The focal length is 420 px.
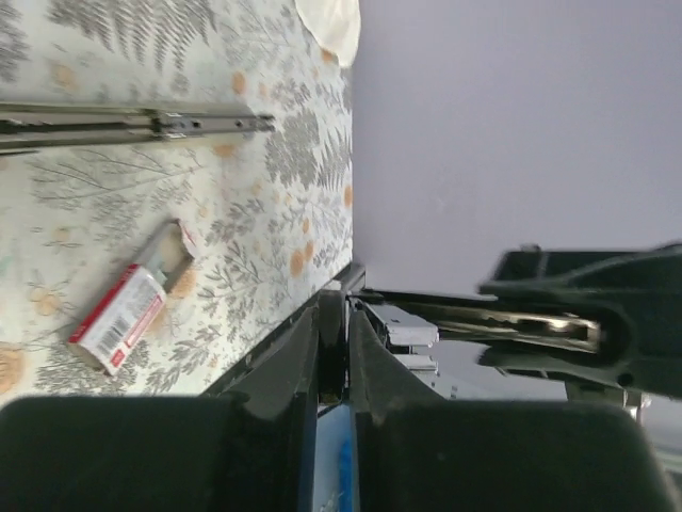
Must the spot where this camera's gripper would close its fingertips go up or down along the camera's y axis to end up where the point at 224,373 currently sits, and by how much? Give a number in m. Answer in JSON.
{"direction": "down", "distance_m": 0.097}

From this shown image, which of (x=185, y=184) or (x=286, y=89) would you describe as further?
(x=286, y=89)

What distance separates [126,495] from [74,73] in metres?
0.29

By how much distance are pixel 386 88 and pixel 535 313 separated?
2.074 feet

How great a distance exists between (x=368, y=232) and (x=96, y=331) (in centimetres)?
61.8

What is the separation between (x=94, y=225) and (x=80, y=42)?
111 mm

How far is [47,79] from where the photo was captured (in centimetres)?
23.0

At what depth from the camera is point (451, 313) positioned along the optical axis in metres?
0.21

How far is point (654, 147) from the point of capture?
0.63 meters

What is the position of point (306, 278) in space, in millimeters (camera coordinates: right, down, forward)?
(-53, 25, 596)

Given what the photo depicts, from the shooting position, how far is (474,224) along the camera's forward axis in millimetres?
762

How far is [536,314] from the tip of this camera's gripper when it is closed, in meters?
0.11

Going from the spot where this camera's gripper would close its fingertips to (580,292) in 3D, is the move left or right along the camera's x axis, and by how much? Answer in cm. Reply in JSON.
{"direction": "right", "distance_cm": 12.1}

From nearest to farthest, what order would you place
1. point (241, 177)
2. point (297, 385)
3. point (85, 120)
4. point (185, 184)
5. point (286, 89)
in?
point (297, 385)
point (85, 120)
point (185, 184)
point (241, 177)
point (286, 89)

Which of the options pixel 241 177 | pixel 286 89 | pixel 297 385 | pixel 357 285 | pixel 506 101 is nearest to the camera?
pixel 297 385

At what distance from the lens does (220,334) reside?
16.13 inches

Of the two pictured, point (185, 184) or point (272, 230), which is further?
point (272, 230)

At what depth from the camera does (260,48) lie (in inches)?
16.76

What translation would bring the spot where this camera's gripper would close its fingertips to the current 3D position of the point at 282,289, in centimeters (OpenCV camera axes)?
(-7.4, 1.7, 38.0)

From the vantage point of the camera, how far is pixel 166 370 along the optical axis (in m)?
0.34

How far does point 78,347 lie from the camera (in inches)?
10.11

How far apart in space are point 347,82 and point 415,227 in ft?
0.95

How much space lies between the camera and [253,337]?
471 mm

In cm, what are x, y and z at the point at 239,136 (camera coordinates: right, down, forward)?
(-10.3, -12.4, 40.8)

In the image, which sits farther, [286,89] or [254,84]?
[286,89]

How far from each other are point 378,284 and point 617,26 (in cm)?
57.9

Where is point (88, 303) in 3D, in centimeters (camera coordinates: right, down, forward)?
(-16.7, 2.7, 26.9)
